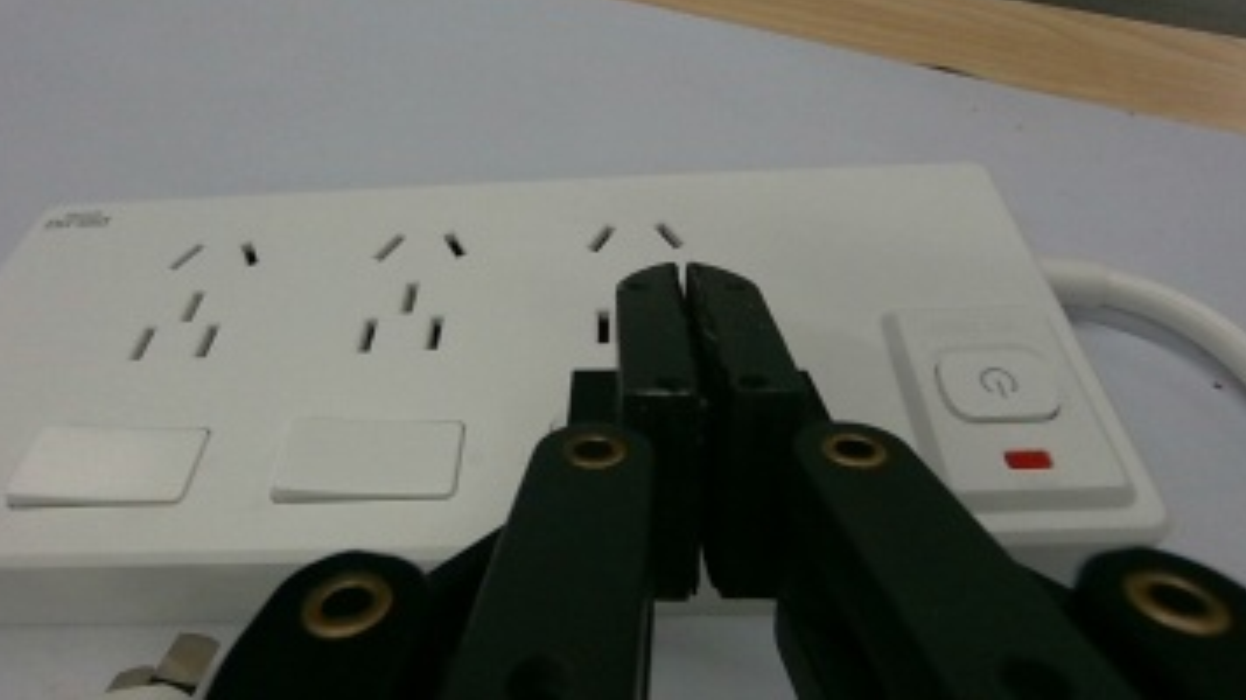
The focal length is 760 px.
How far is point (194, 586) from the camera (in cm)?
12.0
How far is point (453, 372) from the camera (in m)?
0.134
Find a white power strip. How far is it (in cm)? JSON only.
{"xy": [243, 386], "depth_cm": 13.5}
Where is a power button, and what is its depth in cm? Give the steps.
Pixel: (995, 379)
Edge pixels: (939, 385), (1055, 385)
Span in the image = 1055 - 939 = 116 px
Actual span ≈ 1.8 cm
Depth = focal length · actual span / span in the image = 760 · 1.8 / 116 = 11.8 cm
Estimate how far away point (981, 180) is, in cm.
16.0
